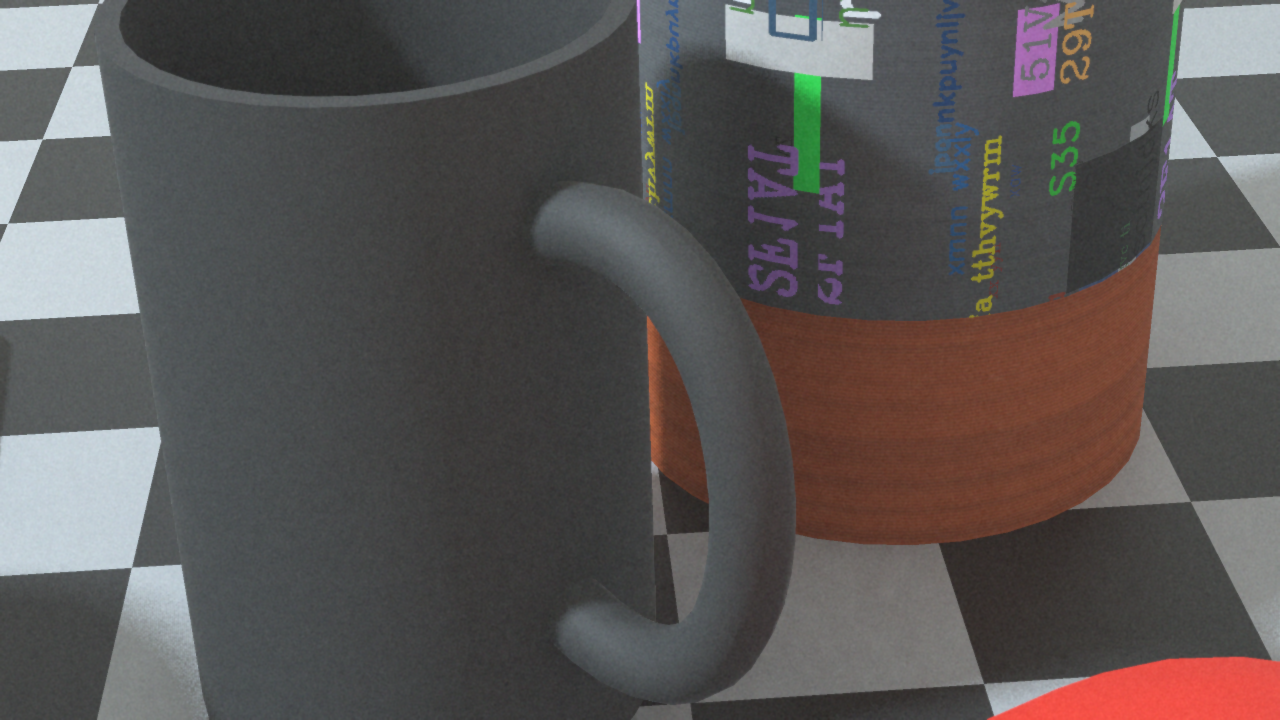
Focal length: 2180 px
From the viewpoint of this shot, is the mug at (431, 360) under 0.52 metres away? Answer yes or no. yes
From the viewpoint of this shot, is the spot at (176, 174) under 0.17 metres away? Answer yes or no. no
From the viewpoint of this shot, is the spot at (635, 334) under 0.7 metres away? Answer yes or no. yes
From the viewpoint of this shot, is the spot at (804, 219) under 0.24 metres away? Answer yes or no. no
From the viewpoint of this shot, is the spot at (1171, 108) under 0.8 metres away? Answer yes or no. yes
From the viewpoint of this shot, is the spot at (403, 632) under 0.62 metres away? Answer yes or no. yes
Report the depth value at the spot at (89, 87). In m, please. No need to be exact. about 0.51 metres
